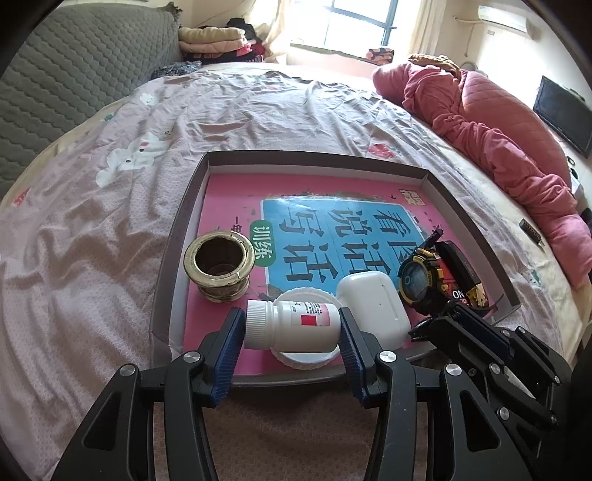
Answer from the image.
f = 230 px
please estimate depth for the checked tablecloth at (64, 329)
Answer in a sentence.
I don't see a checked tablecloth.
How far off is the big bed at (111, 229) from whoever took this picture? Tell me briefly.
Around 6.8 inches.
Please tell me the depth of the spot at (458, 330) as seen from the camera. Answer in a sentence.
That's 3.7 inches.
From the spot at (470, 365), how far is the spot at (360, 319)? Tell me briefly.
Around 2.9 inches, point to point.
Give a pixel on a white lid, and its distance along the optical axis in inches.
(303, 357), 4.4 inches
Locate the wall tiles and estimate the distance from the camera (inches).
No wall tiles in view, so I can't say.
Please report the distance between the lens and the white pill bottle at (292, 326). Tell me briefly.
4.0 inches from the camera.
